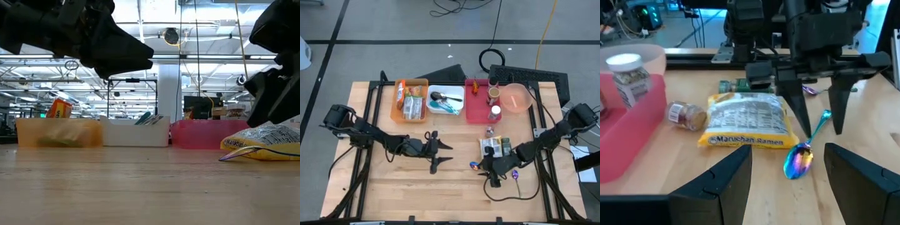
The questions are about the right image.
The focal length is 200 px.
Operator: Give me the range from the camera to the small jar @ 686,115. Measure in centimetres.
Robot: 32.6 cm.
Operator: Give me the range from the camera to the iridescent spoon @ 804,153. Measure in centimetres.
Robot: 26.0 cm.
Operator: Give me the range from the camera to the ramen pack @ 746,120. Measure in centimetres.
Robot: 29.5 cm.
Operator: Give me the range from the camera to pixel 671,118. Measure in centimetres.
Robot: 33.2 cm.
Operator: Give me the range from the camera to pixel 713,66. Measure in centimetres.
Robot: 54.0 cm.
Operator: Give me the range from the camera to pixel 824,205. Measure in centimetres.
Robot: 22.0 cm.
